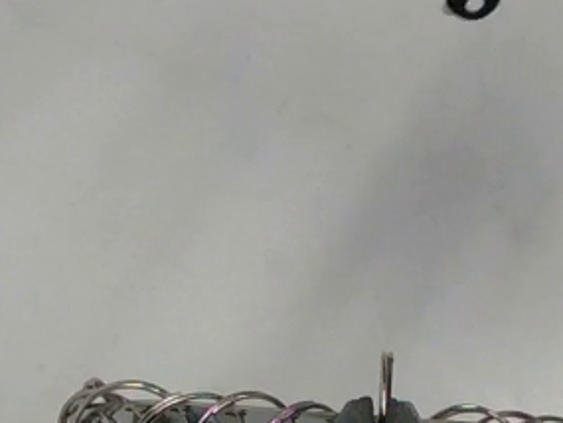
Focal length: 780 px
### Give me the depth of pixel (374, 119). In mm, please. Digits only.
381

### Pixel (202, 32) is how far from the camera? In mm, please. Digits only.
437

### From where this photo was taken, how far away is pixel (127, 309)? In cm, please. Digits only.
36.8

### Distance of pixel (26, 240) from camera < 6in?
no

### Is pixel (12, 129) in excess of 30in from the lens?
no

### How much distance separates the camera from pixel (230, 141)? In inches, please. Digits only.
15.7

